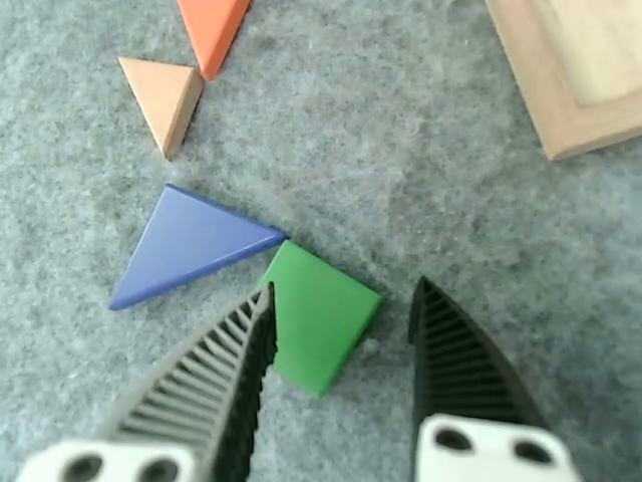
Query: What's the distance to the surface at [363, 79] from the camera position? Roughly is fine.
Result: Its depth is about 15 cm.
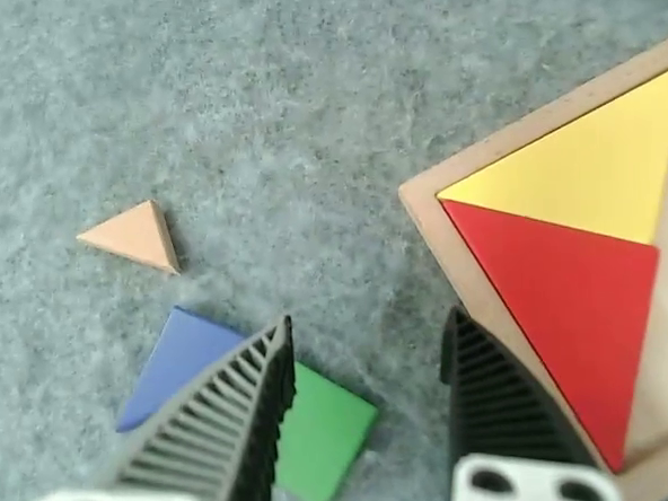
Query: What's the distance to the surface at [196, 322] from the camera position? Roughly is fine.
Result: Its depth is about 18 cm.
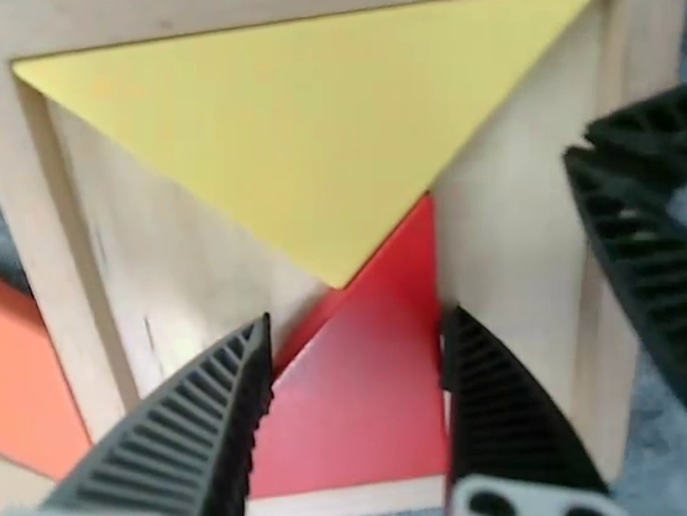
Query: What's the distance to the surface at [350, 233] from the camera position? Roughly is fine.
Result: Its depth is about 11 cm.
